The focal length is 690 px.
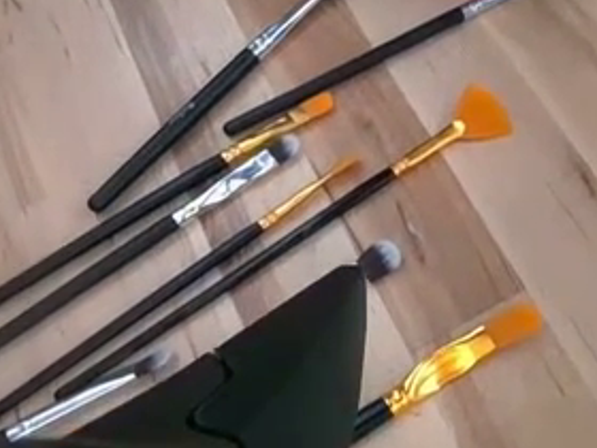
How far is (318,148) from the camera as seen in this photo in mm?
261

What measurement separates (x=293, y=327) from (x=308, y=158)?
181 mm

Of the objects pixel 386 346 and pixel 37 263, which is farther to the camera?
pixel 37 263

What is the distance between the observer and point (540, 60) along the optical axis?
0.838 feet

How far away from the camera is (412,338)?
8.83 inches

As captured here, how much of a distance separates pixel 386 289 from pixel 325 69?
9.5 centimetres

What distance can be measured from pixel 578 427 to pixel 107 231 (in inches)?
6.77

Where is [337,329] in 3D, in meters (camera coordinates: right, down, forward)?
(0.005, 0.013, 0.088)

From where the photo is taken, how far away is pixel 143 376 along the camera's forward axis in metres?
0.240

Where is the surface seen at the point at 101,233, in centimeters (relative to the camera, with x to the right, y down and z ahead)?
(-6.6, 0.3, 26.3)

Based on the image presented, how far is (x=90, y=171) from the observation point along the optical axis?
28.0 cm

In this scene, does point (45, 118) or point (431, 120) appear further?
point (45, 118)

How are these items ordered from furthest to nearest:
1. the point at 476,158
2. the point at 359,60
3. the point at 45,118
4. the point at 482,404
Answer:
the point at 45,118 → the point at 359,60 → the point at 476,158 → the point at 482,404

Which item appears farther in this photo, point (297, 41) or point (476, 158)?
point (297, 41)

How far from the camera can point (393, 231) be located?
0.790 feet

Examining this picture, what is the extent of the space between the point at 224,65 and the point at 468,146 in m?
0.105

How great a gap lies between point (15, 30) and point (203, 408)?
0.291 m

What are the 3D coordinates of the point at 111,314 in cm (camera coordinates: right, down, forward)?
(-6.0, 3.0, 25.3)

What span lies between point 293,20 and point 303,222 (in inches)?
3.51

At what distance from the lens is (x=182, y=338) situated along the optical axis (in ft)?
0.800

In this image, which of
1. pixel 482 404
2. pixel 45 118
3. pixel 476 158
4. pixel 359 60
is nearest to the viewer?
pixel 482 404

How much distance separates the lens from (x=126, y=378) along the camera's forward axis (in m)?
0.237

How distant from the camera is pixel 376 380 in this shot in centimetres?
22.2
